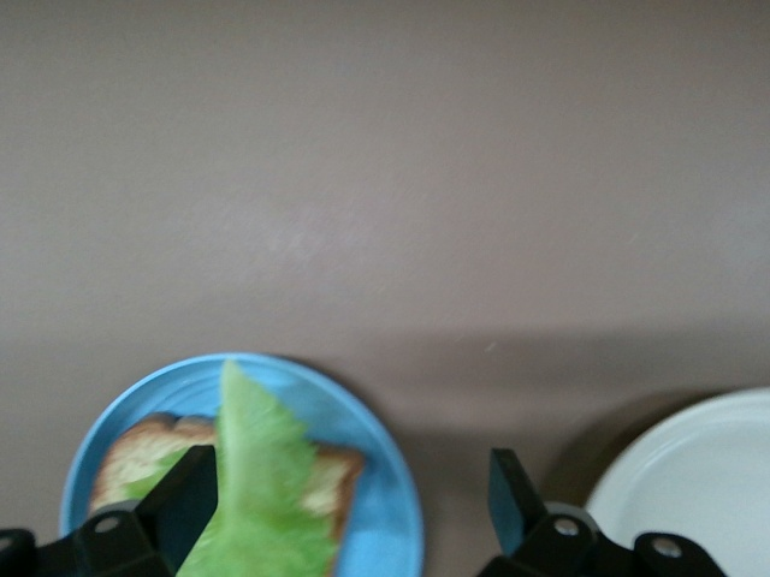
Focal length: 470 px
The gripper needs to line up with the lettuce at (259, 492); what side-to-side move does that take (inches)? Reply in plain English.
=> Roughly 2.1 in left.
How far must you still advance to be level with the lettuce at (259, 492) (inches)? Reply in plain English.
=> It's 2.4 in.
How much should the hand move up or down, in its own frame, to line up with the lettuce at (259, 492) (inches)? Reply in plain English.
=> Offset is 1.9 in down.
